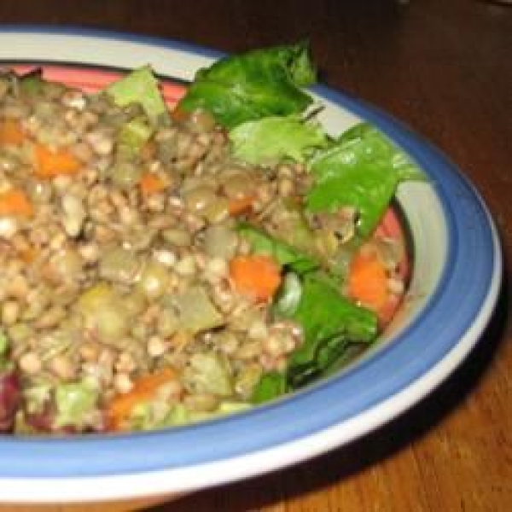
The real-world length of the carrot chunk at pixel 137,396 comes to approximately 0.02 m.
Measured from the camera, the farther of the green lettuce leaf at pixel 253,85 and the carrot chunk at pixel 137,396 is the green lettuce leaf.
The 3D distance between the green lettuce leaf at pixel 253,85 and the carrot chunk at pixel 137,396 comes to 0.15 m.
